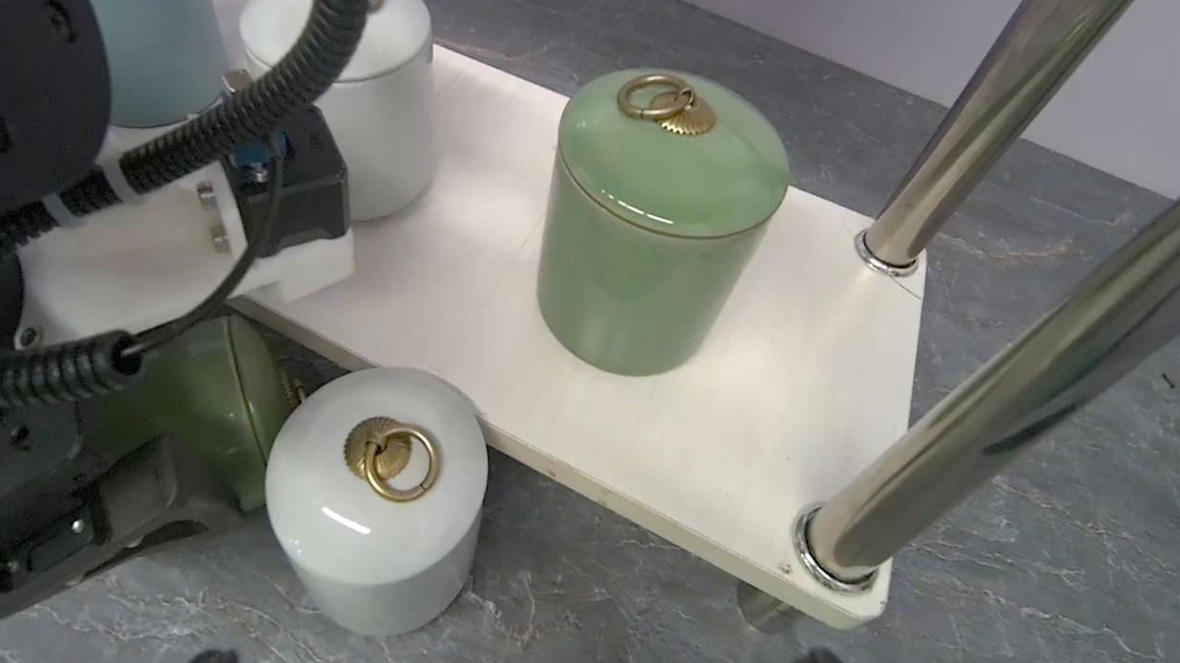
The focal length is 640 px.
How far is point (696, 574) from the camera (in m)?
0.290
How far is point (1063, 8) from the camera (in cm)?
22.6
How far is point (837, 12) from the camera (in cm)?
53.3
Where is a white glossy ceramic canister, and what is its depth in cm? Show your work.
Location: (373, 482)
Edges: (266, 480), (479, 517)
Size in pixels = sqrt((479 - 266)^2 + (517 - 480)^2) = 216 px
Real size ≈ 7.2 cm
Depth = focal length * real size / size in pixels = 640 * 7.2 / 216 = 21.3 cm
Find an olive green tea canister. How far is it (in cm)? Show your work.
Location: (670, 170)
Edges: (554, 169), (741, 271)
Size in pixels = sqrt((741 - 554)^2 + (271 - 169)^2) = 213 px
Real size ≈ 7.2 cm
Depth = focal length * real size / size in pixels = 640 * 7.2 / 213 = 21.6 cm
